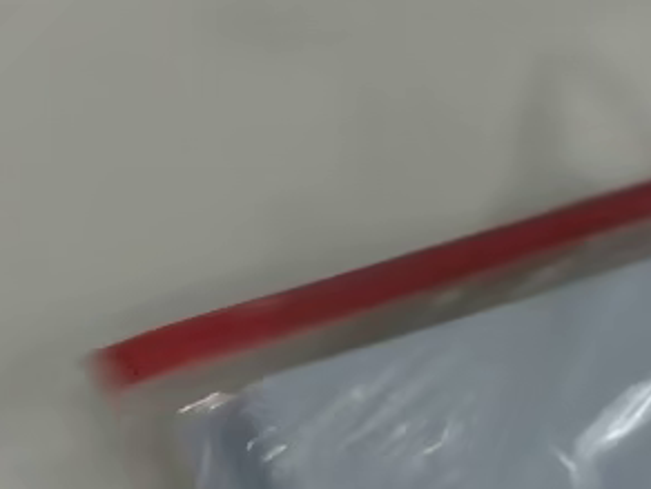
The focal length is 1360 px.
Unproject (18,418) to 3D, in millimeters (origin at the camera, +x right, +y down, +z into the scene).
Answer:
(-56, 32, 255)

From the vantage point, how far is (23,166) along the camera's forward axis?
257 millimetres

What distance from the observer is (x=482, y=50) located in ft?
0.920

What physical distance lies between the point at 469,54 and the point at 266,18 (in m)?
0.042

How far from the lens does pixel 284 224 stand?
267 mm

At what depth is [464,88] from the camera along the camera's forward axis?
279 mm

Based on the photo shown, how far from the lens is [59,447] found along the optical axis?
25.6 cm

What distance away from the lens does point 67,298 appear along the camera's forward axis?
25.8 cm

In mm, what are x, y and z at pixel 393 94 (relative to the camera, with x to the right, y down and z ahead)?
(14, -30, 275)

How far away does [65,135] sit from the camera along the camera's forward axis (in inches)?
10.23

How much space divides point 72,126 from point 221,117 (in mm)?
28

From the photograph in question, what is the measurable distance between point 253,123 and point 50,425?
69mm

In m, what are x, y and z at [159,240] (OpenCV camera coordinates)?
(-0.031, -0.001, 0.262)

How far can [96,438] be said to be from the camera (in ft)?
0.844

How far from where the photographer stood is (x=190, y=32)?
267 mm
